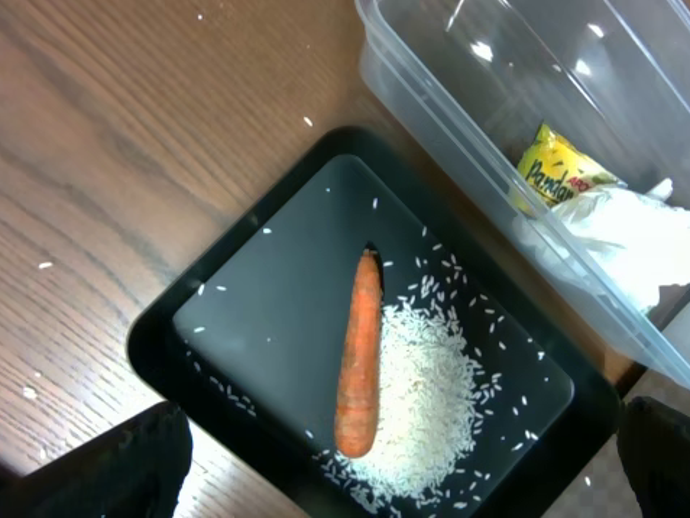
left or right from the gripper to the black tray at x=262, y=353 ... left
fingertip advance needed to reach the black tray (millimeters) ... 172
